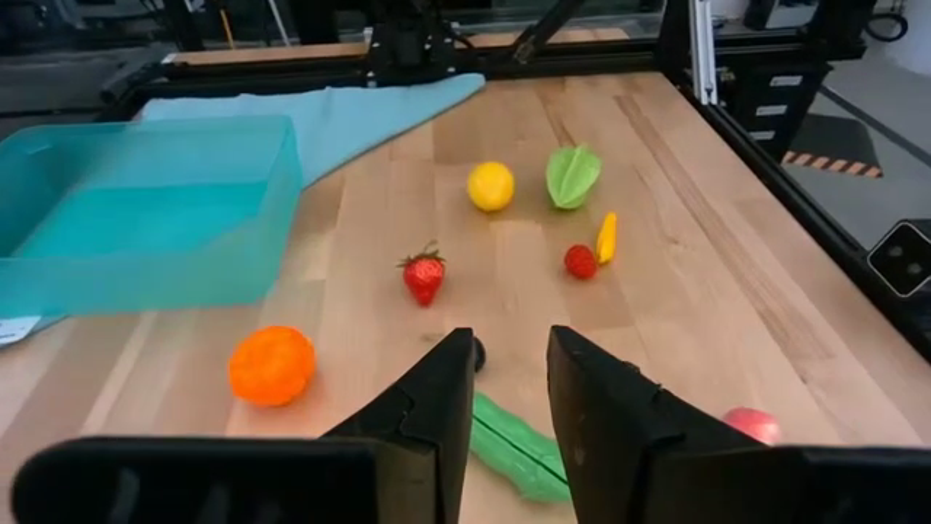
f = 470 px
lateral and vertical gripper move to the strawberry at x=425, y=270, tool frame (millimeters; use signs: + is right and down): (-44, 66)
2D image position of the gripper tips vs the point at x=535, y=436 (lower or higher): higher
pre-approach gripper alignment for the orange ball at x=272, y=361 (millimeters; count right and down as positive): (-129, 95)
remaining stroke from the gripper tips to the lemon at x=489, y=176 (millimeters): 323
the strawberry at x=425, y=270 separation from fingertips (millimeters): 245
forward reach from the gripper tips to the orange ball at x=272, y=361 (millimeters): 149
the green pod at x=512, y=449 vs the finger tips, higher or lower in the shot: lower
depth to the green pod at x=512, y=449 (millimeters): 251
